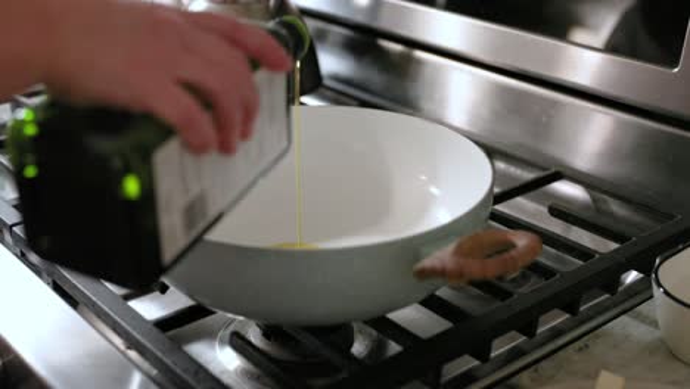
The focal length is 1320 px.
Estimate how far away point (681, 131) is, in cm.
116.3
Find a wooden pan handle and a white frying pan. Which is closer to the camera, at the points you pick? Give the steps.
Wooden pan handle: pixel (481, 257), depth ≈ 89.5 cm
White frying pan: pixel (354, 224), depth ≈ 113.8 cm
Depths: 89.5 < 113.8
Closer: wooden pan handle
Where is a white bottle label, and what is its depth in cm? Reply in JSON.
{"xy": [217, 171], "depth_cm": 81.4}
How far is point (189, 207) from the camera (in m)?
0.789
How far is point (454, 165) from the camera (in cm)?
110.6
